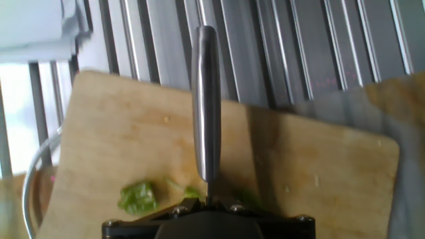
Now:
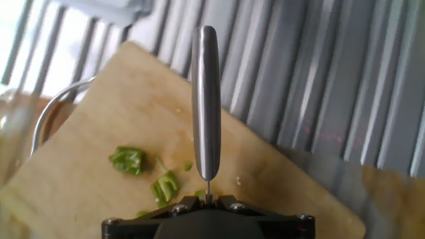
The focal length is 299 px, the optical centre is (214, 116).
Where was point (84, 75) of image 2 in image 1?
[49, 131]
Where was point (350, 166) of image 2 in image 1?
[353, 93]
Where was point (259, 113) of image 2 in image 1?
[245, 84]
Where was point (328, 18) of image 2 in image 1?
out of view
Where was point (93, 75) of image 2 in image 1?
[59, 125]
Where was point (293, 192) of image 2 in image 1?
[315, 143]
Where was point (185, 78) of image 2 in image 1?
[158, 83]
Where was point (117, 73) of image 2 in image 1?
[83, 112]
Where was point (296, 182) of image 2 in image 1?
[313, 132]
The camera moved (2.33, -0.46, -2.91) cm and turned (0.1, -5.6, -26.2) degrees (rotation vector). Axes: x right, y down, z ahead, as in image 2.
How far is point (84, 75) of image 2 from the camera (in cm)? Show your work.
Same point in image 1: (49, 131)
Lens distortion: small
Without the rotation = (49, 131) rotated by (-0.1, 5.6, 26.2) degrees = (94, 66)
Disparity in x = 94 - 84 = 10 px
Pixels from centre = 94 - 214 = -120 px
Depth = (focal length * move right - pixels from centre * move ahead) / disparity = (299 * 2.33 - (-120) * (-2.91)) / 10 = (696.67 - 349.2) / 10 = 347.47 / 10 = 34.7 cm
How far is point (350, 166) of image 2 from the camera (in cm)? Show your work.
Same point in image 1: (353, 93)
Lens distortion: small
Without the rotation = (353, 93) rotated by (-0.1, 5.6, 26.2) degrees = (385, 166)
Disparity in x = 385 - 350 = 35 px
Pixels from centre = 385 - 214 = 171 px
Depth = (focal length * move right - pixels from centre * move ahead) / disparity = (299 * 2.33 - 171 * (-2.91)) / 35 = (696.67 - (-497.61)) / 35 = 1194.28 / 35 = 34.1 cm
